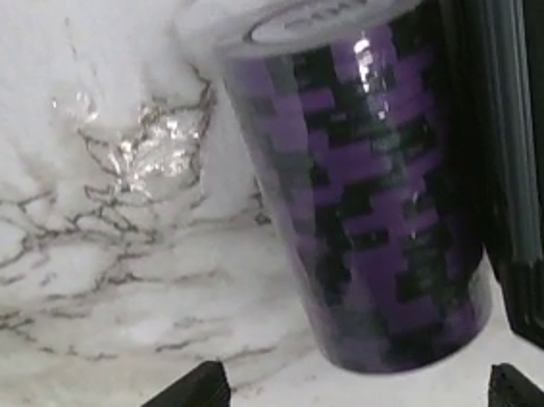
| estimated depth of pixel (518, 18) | 99 millimeters |
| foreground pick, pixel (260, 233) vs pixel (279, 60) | Pixel (279, 60) |
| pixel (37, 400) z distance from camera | 205 millimeters |
